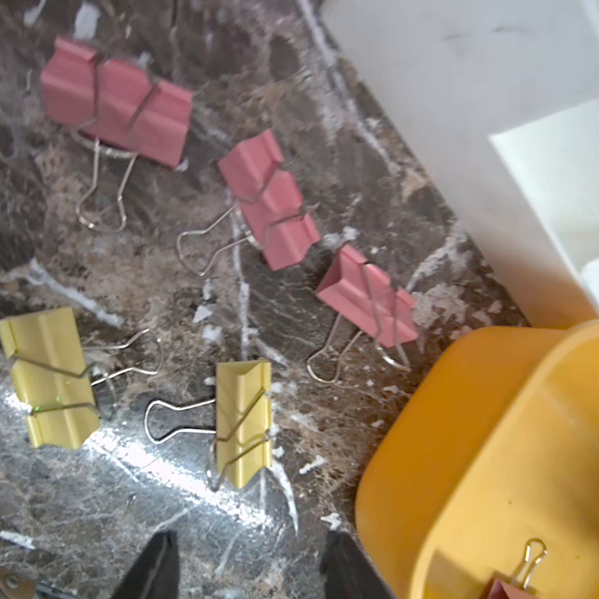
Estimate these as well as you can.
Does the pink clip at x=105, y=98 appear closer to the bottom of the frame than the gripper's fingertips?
No.

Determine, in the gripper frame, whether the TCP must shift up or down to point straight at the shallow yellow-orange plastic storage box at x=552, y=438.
Down.

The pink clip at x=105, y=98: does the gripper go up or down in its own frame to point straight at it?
Up.

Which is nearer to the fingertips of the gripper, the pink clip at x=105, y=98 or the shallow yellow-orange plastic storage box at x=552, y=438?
The pink clip.

